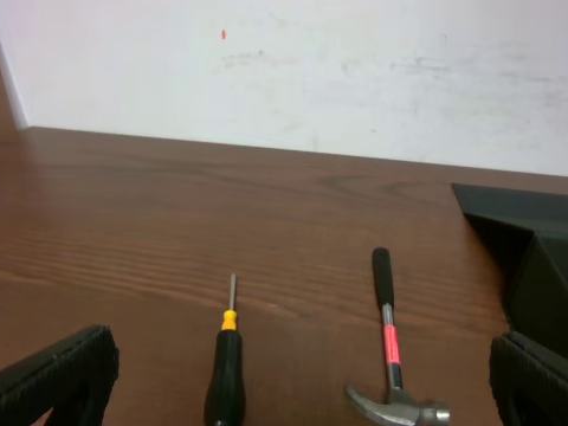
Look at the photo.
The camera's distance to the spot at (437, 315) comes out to 32.8 cm.
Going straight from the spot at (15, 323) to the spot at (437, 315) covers 35.1 cm.
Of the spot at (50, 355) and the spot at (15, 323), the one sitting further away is the spot at (15, 323).
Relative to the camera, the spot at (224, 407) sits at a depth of 23.8 cm.
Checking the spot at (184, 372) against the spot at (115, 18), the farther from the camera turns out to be the spot at (115, 18).
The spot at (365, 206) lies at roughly 48.2 cm from the camera.
